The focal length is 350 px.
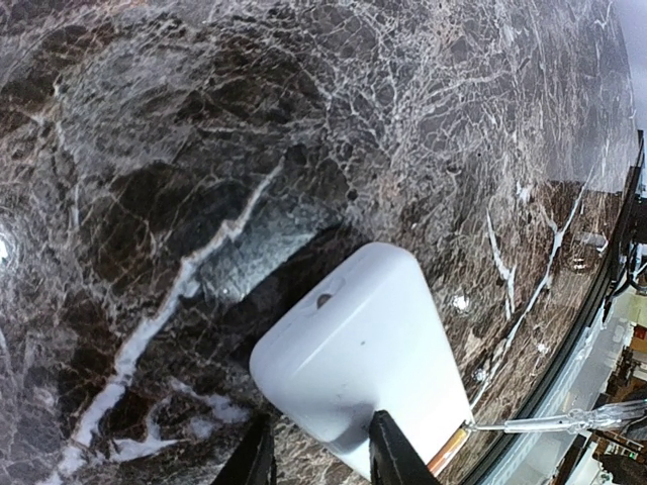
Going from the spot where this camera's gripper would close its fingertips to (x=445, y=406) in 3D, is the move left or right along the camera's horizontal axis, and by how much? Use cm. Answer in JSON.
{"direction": "right", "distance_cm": 4.8}

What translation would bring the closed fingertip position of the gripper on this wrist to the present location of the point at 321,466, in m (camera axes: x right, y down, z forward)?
(0.000, 0.031, 0.022)

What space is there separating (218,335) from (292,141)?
0.173 feet

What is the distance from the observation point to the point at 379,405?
0.309ft

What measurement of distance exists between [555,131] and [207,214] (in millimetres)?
198

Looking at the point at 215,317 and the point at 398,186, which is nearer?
the point at 215,317

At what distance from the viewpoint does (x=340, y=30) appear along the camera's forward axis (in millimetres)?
85

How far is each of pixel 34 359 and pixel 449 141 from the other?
0.142 metres

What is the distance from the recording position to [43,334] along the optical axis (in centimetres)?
6.1

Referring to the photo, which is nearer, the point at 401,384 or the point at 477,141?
the point at 401,384

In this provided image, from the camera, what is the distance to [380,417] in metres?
0.085

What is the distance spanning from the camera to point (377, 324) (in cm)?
8.5

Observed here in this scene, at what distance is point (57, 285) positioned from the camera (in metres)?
0.062

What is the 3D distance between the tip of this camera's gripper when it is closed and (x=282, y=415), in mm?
15

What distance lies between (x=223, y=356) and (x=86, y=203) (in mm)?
51

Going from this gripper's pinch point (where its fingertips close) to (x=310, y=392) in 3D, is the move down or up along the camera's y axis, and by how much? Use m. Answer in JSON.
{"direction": "up", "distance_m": 0.018}

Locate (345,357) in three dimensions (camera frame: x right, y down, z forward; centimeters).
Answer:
(0.7, 2.8, 8.2)

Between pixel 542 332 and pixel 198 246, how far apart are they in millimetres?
234

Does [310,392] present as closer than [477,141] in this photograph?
Yes

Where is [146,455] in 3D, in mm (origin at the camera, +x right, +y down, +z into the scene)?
(-48, 61, 78)

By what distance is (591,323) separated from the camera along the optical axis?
0.299 m

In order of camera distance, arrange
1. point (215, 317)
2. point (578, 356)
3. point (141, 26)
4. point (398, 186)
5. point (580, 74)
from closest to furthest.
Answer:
point (141, 26)
point (215, 317)
point (398, 186)
point (580, 74)
point (578, 356)

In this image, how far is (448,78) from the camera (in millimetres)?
110

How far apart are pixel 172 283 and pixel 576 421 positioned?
18.1 centimetres

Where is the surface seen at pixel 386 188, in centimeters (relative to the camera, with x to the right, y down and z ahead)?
(2.2, -1.7, 10.3)

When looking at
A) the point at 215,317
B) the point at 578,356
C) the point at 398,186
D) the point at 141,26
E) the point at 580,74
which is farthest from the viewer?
the point at 578,356

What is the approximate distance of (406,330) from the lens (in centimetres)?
9.3
